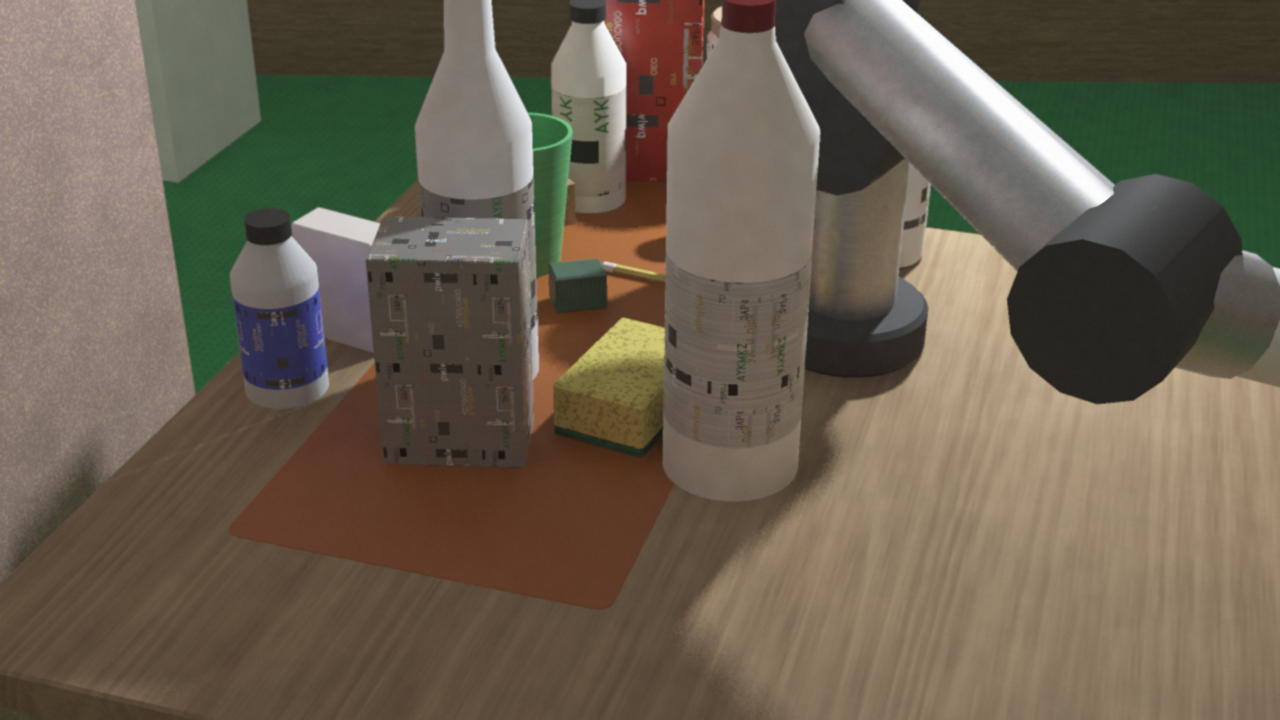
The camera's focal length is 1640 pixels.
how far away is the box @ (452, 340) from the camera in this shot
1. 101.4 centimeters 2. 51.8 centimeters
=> 1. 101.4 centimeters
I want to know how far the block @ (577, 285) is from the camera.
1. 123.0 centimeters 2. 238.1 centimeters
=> 1. 123.0 centimeters
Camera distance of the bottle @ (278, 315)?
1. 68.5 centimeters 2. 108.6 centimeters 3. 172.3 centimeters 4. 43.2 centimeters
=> 2. 108.6 centimeters
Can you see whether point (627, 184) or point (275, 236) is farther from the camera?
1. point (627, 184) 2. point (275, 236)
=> 1. point (627, 184)
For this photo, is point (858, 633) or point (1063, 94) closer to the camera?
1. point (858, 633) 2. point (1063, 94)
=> 1. point (858, 633)
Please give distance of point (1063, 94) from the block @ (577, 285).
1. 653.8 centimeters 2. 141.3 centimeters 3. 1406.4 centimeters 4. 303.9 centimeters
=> 4. 303.9 centimeters
